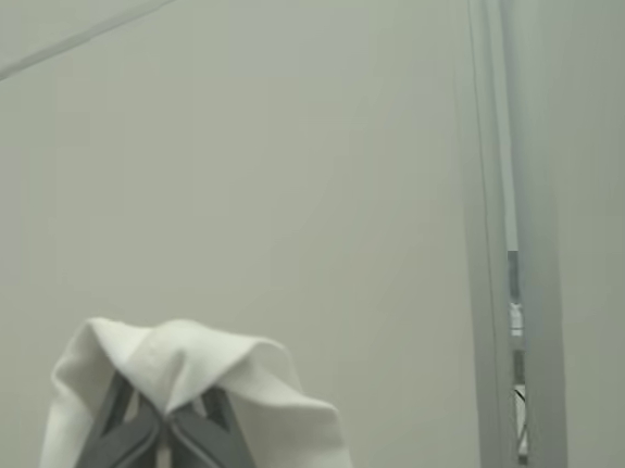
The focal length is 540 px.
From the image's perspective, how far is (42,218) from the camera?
733 mm

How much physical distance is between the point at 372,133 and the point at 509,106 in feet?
0.402

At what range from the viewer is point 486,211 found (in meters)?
0.572

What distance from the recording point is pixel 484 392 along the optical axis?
0.591 metres

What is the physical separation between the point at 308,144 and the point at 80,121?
330 mm

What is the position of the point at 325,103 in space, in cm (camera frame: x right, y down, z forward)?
(1.0, -14.0, 63.0)

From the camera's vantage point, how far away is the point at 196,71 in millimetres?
677

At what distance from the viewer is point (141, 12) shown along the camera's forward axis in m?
0.703

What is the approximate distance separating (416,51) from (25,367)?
2.169ft

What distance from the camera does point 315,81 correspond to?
25.01 inches

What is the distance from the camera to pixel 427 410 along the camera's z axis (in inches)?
23.49

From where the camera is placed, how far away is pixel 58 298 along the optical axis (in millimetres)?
718

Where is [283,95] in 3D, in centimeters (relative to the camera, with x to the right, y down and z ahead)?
(-3.6, -15.6, 64.5)

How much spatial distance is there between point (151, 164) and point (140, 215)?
0.221ft

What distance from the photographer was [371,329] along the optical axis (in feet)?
2.008

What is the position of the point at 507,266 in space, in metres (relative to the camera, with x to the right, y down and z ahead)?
(0.177, 0.034, 0.573)

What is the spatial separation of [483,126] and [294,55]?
21.3 cm

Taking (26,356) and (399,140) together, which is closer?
(399,140)

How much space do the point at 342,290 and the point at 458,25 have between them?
0.912ft

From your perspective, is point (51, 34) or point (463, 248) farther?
point (51, 34)
